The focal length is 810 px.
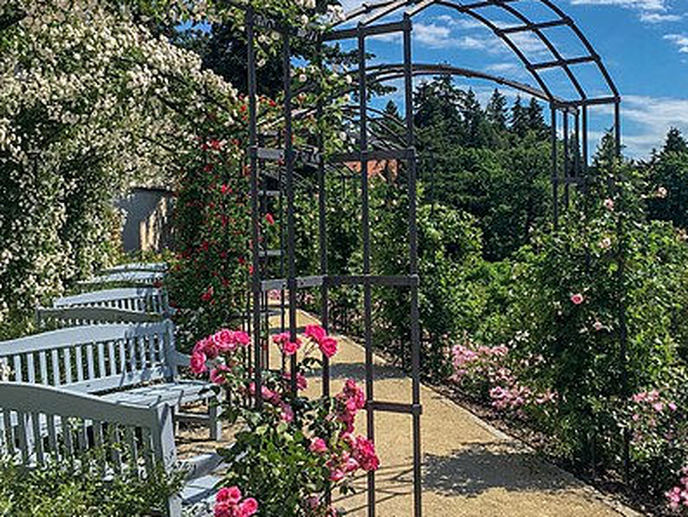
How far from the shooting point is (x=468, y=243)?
9.17 meters

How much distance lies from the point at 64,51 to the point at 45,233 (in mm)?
2530

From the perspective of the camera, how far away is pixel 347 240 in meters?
13.0

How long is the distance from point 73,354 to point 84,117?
9.95ft

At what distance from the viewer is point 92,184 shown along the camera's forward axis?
407 inches

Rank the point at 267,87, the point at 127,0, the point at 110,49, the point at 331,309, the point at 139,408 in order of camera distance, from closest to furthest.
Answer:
the point at 139,408 < the point at 127,0 < the point at 110,49 < the point at 331,309 < the point at 267,87

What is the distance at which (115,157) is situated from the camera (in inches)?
405

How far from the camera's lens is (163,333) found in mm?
5671

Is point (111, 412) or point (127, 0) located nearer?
point (111, 412)

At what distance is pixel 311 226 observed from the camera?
13938 millimetres

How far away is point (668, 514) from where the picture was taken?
460 cm

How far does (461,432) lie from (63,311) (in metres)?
3.22

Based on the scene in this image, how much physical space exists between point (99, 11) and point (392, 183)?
19.7ft

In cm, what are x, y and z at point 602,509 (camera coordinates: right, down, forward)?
(150, 146, 459)

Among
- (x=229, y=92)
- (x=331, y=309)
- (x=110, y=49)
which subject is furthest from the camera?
(x=331, y=309)

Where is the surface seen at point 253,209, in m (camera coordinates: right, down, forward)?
(-0.36, -0.20, 3.33)

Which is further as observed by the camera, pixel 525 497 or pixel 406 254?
pixel 406 254

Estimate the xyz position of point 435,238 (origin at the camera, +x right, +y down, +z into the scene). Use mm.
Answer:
(999, -217, 8708)

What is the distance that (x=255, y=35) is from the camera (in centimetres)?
387

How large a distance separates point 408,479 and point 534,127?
5549 centimetres

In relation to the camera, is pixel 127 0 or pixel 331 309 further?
pixel 331 309

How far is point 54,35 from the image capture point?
5501mm

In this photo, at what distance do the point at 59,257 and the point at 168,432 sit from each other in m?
5.87
